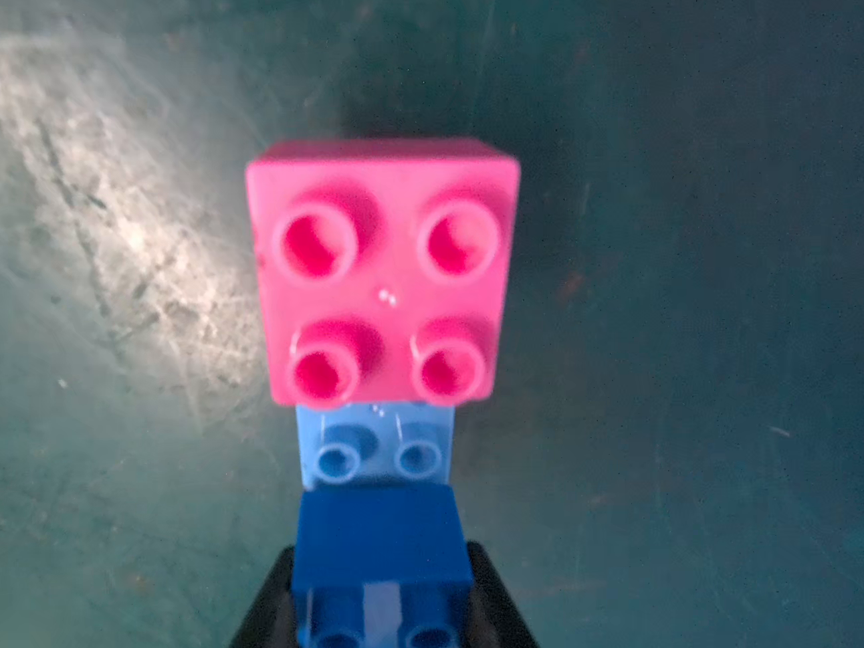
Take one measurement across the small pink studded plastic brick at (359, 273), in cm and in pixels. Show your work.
Real span ≈ 3.4 cm
Edges: (259, 276), (507, 270)
Span in pixels = √((507 - 259)² + (276 - 270)²) = 248 px
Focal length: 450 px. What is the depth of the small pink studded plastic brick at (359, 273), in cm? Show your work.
Distance from the camera = focal length · real span / span in pixels = 450 · 3.4 / 248 = 6.2 cm
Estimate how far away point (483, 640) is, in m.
0.07
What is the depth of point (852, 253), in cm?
10.4
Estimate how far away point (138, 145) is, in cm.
8.6
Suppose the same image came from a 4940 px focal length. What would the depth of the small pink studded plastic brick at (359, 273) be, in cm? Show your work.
Distance from the camera = focal length · real span / span in pixels = 4940 · 3.4 / 248 = 67.7 cm
